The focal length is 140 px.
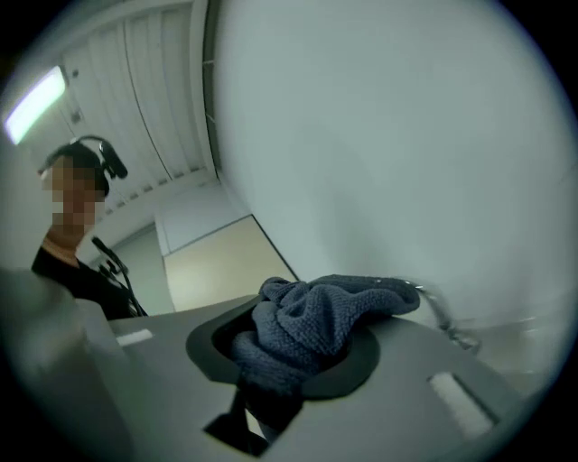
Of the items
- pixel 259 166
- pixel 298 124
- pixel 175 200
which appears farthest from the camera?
pixel 175 200

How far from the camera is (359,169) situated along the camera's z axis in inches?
11.01

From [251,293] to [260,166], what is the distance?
32.61 inches

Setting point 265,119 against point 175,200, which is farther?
point 175,200

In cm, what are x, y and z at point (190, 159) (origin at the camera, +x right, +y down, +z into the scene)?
(-133.8, -97.5, 154.5)

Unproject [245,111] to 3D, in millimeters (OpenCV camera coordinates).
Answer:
(-220, -633, 580)

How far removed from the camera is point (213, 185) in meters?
1.87

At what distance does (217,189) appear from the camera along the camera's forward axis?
184.0 centimetres

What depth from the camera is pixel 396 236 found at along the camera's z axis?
0.27 metres

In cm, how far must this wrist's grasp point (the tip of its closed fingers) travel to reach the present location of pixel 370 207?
30.8

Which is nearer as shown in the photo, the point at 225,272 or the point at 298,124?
the point at 298,124

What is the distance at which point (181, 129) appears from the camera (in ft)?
3.72

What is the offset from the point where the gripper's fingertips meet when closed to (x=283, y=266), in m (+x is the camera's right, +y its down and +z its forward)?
(-0.016, 0.238, 0.921)

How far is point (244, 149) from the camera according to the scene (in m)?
0.80

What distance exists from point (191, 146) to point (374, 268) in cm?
218.4

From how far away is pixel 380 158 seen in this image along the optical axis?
228 mm

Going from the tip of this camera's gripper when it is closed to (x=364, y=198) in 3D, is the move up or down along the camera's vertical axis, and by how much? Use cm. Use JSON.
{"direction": "up", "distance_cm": 13.0}

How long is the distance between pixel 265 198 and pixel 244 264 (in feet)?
1.76

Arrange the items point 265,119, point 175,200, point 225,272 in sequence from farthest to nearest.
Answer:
point 175,200, point 225,272, point 265,119

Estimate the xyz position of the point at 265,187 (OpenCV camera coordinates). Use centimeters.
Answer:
(-12.5, -24.8, 78.0)

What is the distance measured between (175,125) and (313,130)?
1.74 metres

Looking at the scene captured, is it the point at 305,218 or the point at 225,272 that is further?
the point at 225,272

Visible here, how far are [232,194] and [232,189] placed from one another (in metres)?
0.07

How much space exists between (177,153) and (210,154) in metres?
0.47

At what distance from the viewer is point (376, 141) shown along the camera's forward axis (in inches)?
8.56

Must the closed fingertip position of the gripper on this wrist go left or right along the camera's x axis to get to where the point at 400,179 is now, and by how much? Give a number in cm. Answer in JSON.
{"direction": "right", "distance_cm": 23.2}

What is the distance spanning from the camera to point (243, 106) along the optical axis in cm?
57.1
